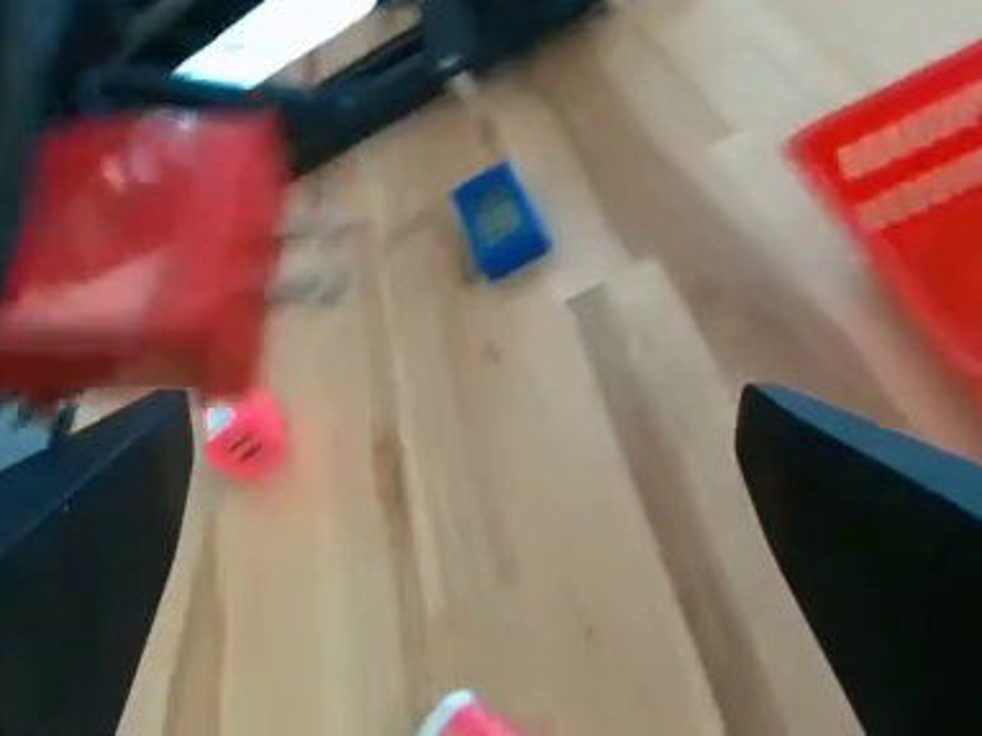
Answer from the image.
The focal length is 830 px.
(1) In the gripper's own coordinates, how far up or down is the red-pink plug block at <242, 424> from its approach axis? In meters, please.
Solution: down 0.148 m
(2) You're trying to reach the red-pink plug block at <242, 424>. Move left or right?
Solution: left
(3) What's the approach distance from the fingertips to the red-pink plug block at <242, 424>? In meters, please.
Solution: approximately 0.245 m
